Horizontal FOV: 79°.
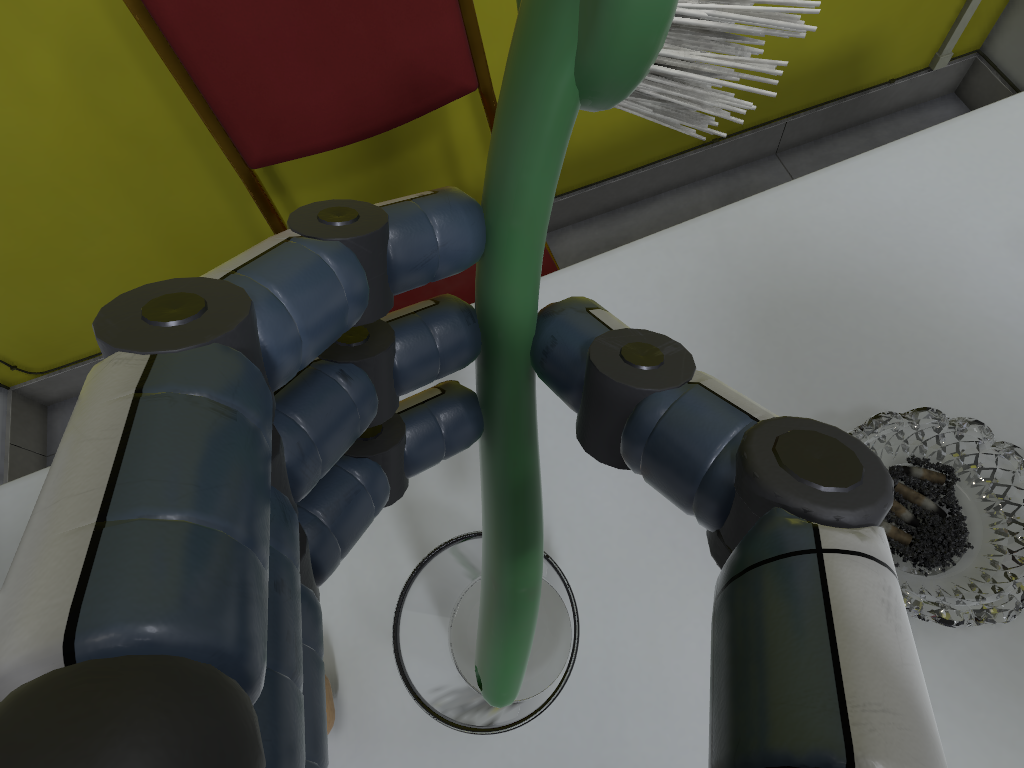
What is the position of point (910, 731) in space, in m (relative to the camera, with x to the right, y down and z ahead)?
(0.039, 0.034, 0.061)

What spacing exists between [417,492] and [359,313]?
298 millimetres

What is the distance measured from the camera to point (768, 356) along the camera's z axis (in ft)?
1.27

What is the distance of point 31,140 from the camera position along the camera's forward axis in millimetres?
884

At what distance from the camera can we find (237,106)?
753 mm

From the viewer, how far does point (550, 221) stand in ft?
4.53

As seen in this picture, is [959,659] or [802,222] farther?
[802,222]

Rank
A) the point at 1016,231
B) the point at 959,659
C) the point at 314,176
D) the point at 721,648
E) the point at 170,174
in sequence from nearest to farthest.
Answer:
the point at 721,648, the point at 959,659, the point at 1016,231, the point at 170,174, the point at 314,176

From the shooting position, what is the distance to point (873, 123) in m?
1.41

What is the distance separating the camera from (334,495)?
4.52 inches

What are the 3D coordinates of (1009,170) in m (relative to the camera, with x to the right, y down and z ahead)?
(0.334, -0.143, 0.417)

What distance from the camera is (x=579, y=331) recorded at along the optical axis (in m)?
0.12

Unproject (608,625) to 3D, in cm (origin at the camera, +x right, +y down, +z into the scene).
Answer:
(5.3, 13.2, 33.9)

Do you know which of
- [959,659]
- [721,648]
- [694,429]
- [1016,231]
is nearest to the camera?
[721,648]

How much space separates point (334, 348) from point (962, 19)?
5.241 ft

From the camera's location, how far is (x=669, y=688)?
0.32m

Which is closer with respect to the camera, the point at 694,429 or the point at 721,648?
the point at 721,648

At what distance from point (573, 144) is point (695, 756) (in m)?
1.11

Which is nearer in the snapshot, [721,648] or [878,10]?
[721,648]

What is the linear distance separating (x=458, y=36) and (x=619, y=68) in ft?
2.57

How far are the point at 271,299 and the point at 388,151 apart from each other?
43.25 inches

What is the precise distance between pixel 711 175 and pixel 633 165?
218mm

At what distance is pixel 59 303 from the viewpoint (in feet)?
3.82
